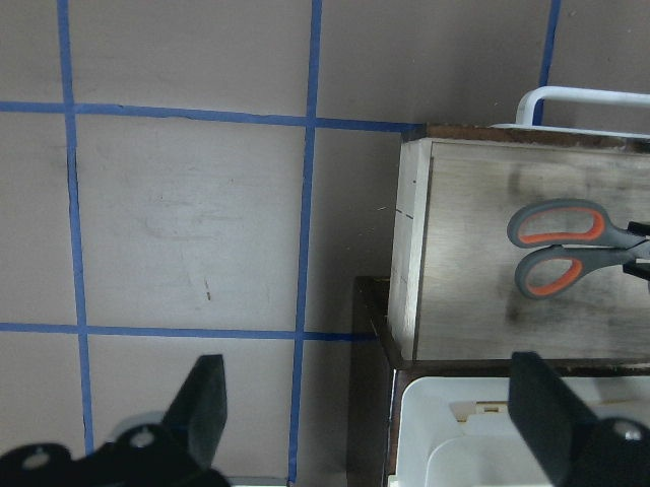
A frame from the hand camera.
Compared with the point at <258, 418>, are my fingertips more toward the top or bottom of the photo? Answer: The fingertips are closer to the top edge than the point at <258, 418>.
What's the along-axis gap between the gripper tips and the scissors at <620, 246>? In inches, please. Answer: Around 8.0 inches forward.
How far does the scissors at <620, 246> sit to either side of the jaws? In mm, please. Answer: Just about 198 millimeters right.
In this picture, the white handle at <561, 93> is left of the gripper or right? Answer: Easy: right.
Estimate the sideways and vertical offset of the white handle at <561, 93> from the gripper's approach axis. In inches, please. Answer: It's 5.9 inches right and 4.2 inches up.
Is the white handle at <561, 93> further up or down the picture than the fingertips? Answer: In the picture, the white handle at <561, 93> appears further up.
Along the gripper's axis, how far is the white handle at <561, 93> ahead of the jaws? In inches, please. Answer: 8.6 inches or so.
